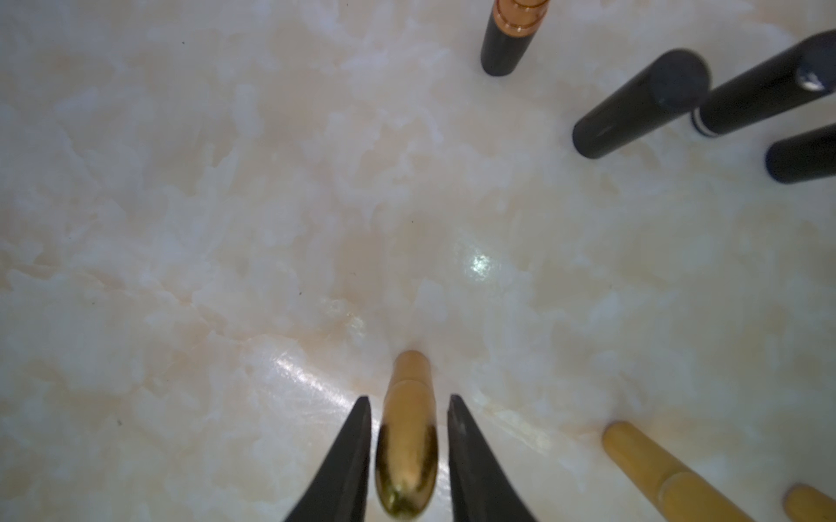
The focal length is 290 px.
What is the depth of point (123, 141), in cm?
14.4
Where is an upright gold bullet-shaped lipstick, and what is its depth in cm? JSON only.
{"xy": [407, 452], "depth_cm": 7.8}
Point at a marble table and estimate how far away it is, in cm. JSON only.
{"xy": [203, 202], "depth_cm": 14.3}
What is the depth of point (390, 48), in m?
0.14
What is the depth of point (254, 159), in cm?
14.2
